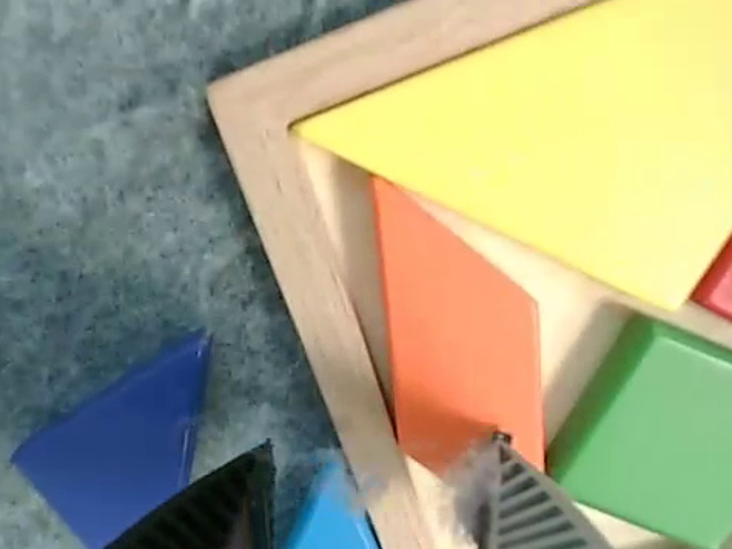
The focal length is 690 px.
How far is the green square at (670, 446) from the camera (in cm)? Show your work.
Physical span: about 3.5 cm
Endpoints: (639, 524), (713, 344)
Apparent span = sqrt((713 - 639)^2 + (524 - 344)^2) = 195 px
Distance from the camera = focal length * physical span / apparent span = 690 * 3.5 / 195 = 12.4 cm
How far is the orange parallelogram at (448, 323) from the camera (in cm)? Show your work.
Physical span: about 2.5 cm
Endpoints: (388, 329), (537, 315)
Apparent span = sqrt((537 - 388)^2 + (329 - 315)^2) = 150 px
Distance from the camera = focal length * physical span / apparent span = 690 * 2.5 / 150 = 11.5 cm
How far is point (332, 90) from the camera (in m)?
0.106
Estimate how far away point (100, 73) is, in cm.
11.5
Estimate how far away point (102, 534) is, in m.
0.138
